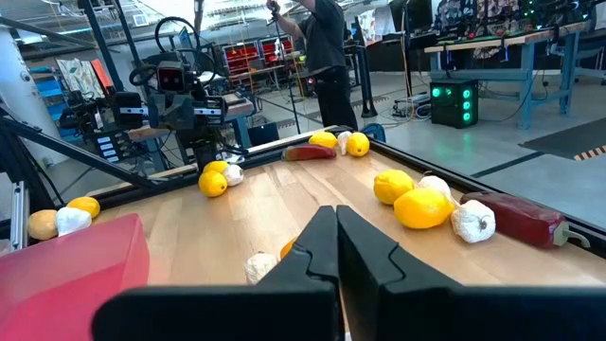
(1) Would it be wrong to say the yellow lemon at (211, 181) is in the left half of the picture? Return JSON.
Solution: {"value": "no"}
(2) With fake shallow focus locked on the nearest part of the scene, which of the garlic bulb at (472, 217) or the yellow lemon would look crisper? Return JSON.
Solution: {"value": "the garlic bulb"}
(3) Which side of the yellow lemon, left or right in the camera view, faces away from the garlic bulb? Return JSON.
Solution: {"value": "left"}
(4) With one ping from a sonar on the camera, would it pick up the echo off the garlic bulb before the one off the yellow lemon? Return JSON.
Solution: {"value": "yes"}
